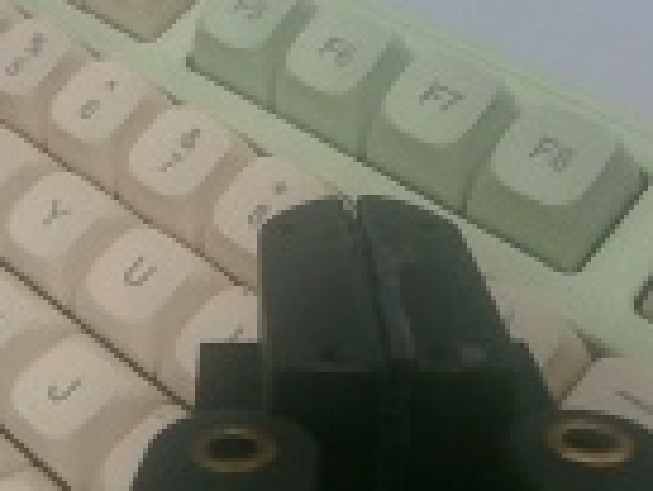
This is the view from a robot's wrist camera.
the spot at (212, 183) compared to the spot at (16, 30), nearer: the spot at (212, 183)
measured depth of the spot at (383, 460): 84 millimetres
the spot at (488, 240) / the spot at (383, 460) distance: 68 millimetres
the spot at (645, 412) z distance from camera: 121 millimetres
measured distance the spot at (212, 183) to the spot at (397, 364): 74 millimetres
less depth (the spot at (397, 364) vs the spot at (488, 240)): the spot at (397, 364)
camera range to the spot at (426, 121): 149 millimetres
